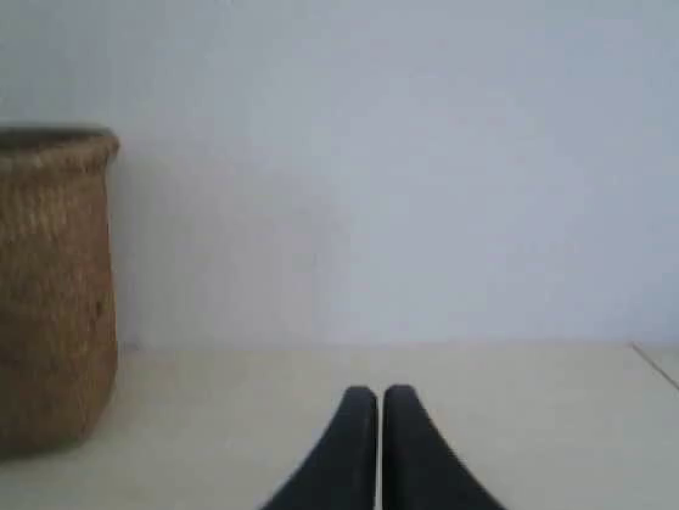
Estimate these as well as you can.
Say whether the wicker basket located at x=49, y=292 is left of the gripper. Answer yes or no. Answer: yes
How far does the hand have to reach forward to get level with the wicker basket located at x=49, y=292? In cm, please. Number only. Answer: 33
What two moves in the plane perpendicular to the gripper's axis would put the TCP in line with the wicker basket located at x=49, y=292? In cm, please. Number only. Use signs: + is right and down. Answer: (-26, 11)
